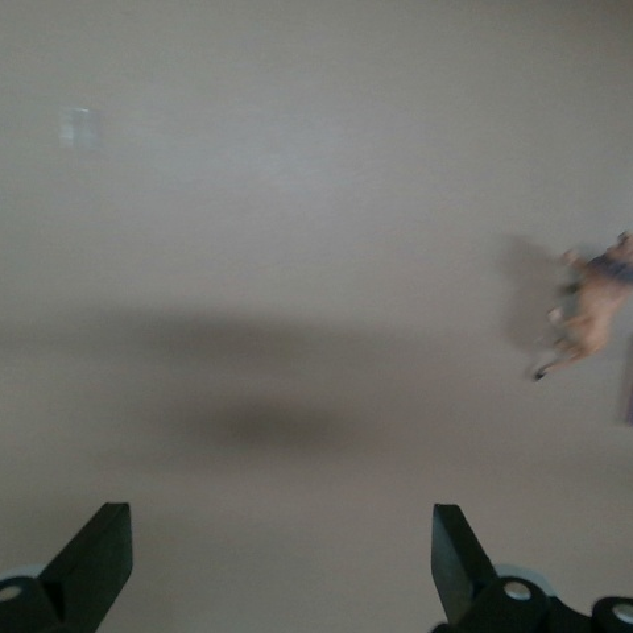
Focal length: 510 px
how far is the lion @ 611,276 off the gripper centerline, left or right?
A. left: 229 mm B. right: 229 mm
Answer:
B.
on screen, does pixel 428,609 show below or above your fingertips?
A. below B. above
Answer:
A.
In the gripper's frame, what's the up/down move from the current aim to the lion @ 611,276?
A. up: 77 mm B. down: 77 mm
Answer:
A.
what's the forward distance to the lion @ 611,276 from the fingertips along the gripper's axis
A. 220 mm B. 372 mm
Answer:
A.
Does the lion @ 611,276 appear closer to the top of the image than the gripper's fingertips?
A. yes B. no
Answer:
A.
